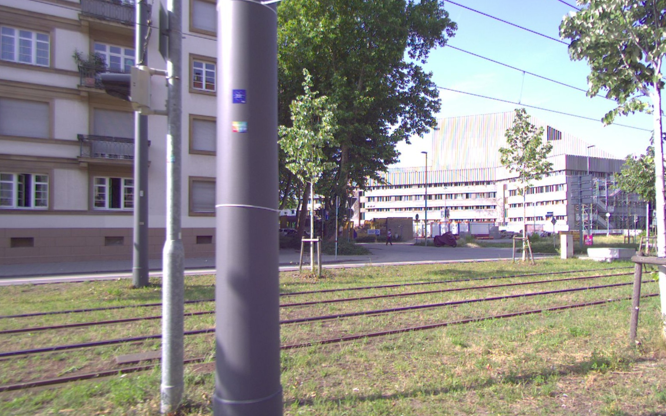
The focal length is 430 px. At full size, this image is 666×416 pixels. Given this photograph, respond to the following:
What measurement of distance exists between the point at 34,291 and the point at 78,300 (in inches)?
68.9

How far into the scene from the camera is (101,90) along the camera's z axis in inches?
132

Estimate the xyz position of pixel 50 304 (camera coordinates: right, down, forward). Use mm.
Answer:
(-6021, 2002, 9368)

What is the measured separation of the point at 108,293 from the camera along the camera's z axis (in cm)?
1045

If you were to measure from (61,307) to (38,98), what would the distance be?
15325 mm

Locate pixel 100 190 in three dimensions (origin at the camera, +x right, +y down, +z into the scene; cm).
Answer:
(-1400, -102, 2654)

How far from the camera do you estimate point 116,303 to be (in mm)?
9204

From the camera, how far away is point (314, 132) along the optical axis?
1294 cm

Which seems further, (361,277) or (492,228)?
(492,228)

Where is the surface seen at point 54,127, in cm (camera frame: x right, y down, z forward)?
(-1284, -357, 2044)

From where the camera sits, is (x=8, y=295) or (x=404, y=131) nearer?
(x=8, y=295)

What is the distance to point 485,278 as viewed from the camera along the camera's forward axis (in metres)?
12.5

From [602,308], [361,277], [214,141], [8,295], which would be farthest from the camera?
[361,277]

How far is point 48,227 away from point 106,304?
13671 mm

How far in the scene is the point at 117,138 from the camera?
2084cm

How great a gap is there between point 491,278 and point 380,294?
4.34m

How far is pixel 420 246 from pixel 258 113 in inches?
1217

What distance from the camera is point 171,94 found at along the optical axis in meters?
3.61

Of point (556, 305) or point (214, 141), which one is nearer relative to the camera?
point (214, 141)

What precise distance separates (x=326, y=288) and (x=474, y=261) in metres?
8.34

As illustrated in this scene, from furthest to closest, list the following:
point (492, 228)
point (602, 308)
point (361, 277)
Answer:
point (492, 228), point (361, 277), point (602, 308)

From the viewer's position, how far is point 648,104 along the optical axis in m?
4.94

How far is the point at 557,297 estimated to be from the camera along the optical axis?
354 inches
